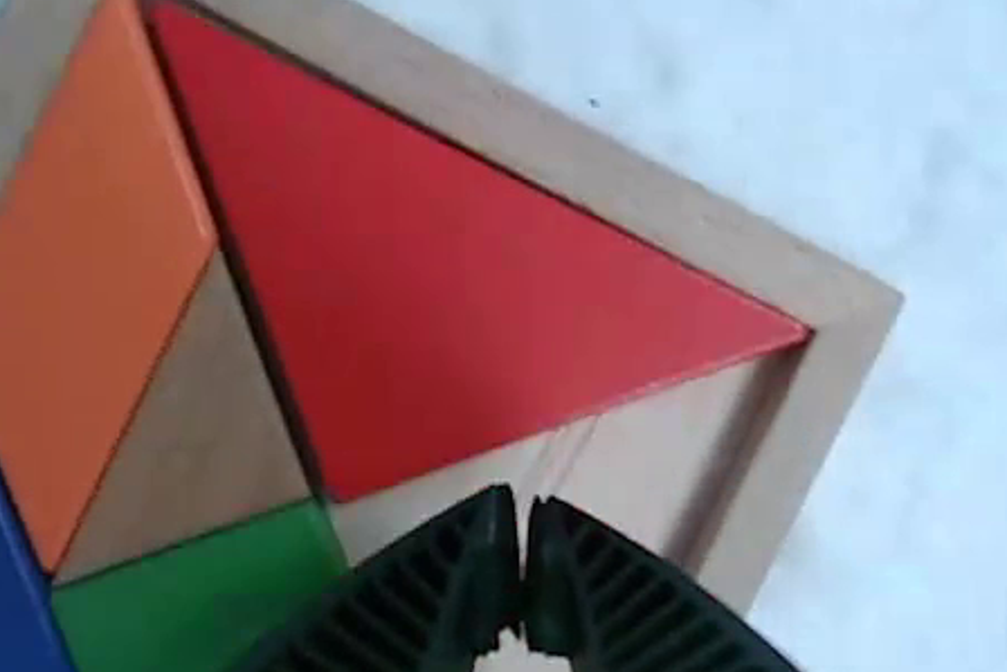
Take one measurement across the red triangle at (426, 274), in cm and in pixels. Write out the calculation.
True span: about 5.3 cm
Edges: (322, 480), (484, 162)
Apparent span = sqrt((484 - 322)^2 + (480 - 162)^2) = 357 px
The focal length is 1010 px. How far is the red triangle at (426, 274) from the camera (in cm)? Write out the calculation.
Distance = focal length * true span / apparent span = 1010 * 5.3 / 357 = 15.0 cm
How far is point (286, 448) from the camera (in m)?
0.150
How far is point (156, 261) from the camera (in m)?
0.146
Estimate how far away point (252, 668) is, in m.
0.098
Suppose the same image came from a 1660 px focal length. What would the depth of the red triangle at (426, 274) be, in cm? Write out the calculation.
Distance = focal length * true span / apparent span = 1660 * 5.3 / 357 = 24.6 cm
